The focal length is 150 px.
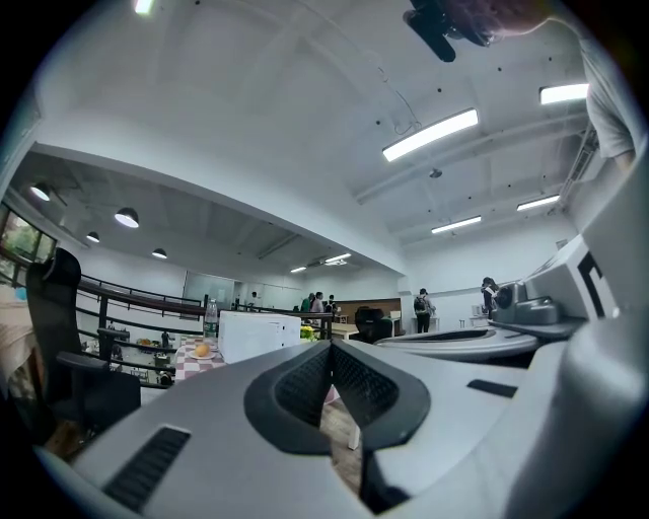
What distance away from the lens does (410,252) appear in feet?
15.916

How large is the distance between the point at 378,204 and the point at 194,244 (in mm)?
6490

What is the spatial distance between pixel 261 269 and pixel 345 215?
15.968 feet

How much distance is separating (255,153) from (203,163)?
743 millimetres

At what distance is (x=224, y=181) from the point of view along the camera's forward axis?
1.430 m

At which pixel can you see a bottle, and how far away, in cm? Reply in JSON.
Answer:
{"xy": [212, 319], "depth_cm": 89.8}

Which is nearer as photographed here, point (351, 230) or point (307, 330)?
point (307, 330)

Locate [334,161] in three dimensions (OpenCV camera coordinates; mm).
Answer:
(151, -1954, 2618)

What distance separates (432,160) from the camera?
2.066 meters

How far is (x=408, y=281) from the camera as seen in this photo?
468.4cm

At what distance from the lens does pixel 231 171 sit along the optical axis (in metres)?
1.501

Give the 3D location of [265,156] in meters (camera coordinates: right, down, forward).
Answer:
(-0.876, -1.539, 1.856)

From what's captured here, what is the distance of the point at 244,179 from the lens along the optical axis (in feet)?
5.288

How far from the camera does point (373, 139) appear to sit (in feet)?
6.927

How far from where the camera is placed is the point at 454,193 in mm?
2768

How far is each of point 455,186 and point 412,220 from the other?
5.105 feet

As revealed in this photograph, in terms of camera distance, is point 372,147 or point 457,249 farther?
point 457,249

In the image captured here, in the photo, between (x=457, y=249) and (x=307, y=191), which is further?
(x=457, y=249)
